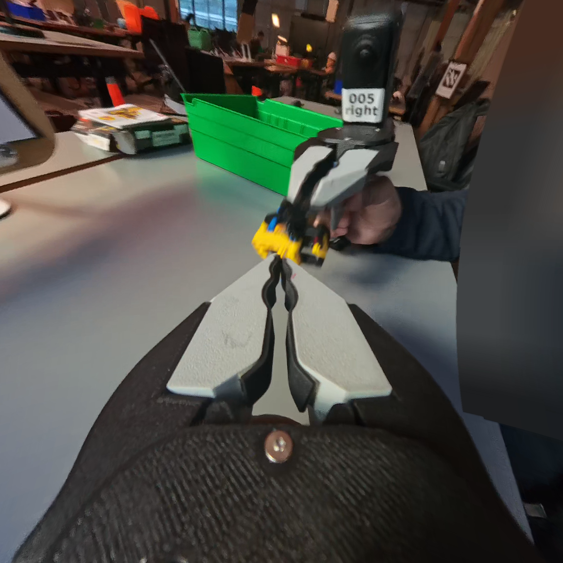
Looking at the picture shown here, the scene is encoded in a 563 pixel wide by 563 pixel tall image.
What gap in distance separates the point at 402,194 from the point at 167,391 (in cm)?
33.8

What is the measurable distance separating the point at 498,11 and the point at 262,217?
395.3 centimetres

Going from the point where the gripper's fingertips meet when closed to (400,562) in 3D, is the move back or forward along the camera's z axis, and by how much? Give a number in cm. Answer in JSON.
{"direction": "back", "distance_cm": 11.5}

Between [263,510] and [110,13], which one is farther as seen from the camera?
[110,13]

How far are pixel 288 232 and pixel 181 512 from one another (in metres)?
0.143

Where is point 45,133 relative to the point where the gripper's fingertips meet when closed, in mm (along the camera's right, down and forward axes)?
(-264, -151, 112)

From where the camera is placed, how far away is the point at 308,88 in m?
4.489

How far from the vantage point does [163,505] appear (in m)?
0.042

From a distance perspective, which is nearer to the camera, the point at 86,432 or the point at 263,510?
the point at 263,510

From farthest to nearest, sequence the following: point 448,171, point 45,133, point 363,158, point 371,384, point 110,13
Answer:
point 110,13, point 448,171, point 45,133, point 363,158, point 371,384

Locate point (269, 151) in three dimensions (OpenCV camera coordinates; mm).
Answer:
(-19, -209, 380)

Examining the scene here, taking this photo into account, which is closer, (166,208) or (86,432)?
(86,432)

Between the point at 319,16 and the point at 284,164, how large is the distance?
22.678 ft

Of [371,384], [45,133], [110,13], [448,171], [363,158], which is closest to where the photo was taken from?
[371,384]

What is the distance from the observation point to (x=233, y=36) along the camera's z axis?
2883mm

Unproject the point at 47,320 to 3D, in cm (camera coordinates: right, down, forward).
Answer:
(-18.6, 3.1, 18.8)

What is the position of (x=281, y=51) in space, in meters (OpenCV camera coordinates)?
(0.003, -4.081, 4.196)

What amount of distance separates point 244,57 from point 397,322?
12.454ft

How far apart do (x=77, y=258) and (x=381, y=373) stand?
295 mm

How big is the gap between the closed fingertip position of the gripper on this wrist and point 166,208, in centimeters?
25.8

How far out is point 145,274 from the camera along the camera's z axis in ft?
0.784

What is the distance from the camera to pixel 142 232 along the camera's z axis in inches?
11.30

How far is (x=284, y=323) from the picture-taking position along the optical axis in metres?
0.221

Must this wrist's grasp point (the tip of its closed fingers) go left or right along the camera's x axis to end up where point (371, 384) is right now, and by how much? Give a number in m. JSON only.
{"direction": "right", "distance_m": 0.025}

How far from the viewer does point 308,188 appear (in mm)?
181

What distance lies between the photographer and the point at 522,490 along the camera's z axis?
0.214 meters

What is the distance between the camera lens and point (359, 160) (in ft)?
0.638
